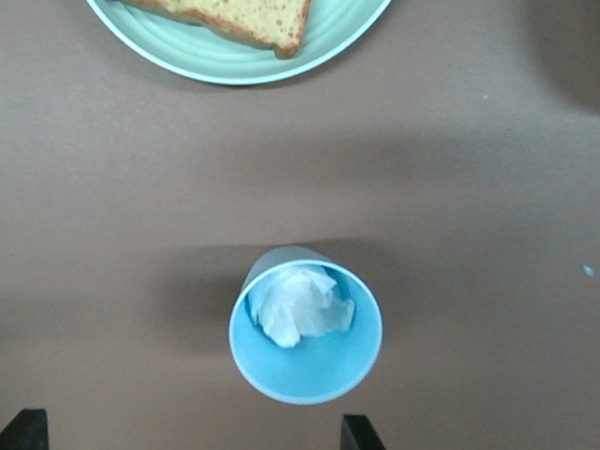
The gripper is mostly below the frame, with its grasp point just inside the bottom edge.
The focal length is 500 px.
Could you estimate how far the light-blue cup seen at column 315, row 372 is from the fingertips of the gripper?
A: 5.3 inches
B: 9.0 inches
A: 5.3 inches
